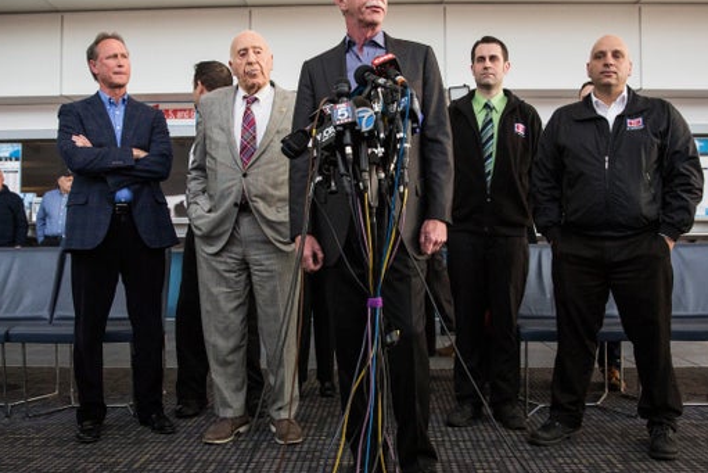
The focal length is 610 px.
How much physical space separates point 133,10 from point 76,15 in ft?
1.93

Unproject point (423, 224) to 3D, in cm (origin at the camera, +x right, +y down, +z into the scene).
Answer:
(26, -5, 224)

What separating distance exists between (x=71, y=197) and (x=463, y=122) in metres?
2.05

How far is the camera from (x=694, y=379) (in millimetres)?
4139

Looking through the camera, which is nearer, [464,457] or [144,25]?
[464,457]

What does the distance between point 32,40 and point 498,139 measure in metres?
5.26

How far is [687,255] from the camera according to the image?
146 inches

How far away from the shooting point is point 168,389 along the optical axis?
13.4 feet

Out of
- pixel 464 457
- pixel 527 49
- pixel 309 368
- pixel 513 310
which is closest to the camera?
pixel 464 457

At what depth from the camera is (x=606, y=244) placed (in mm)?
2770

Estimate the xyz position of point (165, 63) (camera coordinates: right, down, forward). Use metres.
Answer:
(-1.89, -1.74, 6.21)

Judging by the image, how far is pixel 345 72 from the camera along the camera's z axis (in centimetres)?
229

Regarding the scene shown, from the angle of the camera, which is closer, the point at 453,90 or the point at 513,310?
the point at 513,310

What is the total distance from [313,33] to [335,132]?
15.7 feet

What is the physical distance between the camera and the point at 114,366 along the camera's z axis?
489cm

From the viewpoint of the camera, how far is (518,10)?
5985mm

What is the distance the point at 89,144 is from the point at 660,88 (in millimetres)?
5243

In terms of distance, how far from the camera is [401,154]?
5.92 ft

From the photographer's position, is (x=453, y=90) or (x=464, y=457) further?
(x=453, y=90)

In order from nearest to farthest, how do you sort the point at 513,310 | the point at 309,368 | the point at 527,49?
the point at 513,310, the point at 309,368, the point at 527,49

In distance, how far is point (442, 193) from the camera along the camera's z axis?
7.28ft

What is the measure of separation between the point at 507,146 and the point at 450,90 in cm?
221

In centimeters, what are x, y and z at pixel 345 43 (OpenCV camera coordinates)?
(-3, -73, 231)
